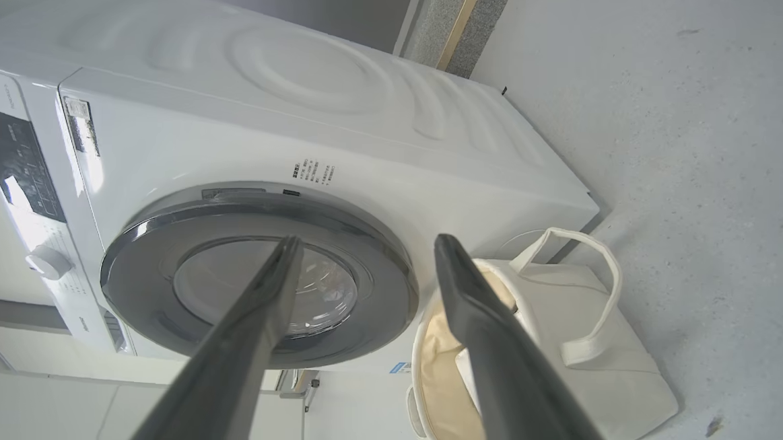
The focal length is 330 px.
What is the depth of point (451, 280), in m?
0.089
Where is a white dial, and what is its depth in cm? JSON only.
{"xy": [46, 260], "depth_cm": 50.5}
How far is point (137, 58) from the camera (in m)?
0.397
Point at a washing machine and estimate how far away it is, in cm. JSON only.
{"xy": [196, 131], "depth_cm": 35.8}
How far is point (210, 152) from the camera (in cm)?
37.7
